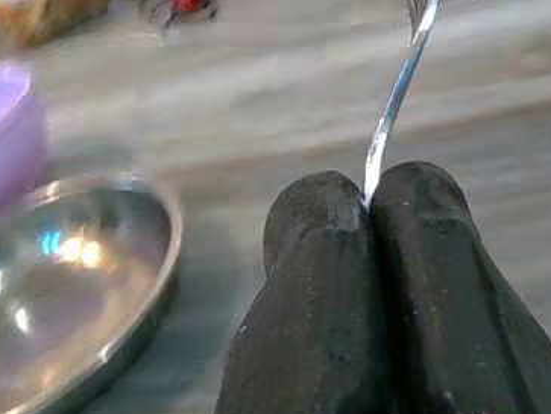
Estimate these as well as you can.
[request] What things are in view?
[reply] A metal bowl, part of a purple object, two dark gripper fingers holding a thin metal utensil, and some blurry items at the top, all on or above a grey streaked surface.
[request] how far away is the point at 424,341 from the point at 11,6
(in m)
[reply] Best guess: 0.647 m.
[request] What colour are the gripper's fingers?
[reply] Black
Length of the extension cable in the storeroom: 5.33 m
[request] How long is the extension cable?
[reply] 5.33 m
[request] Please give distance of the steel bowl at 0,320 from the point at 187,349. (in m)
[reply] About 0.108 m apart.
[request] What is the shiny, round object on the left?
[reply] A metal bowl
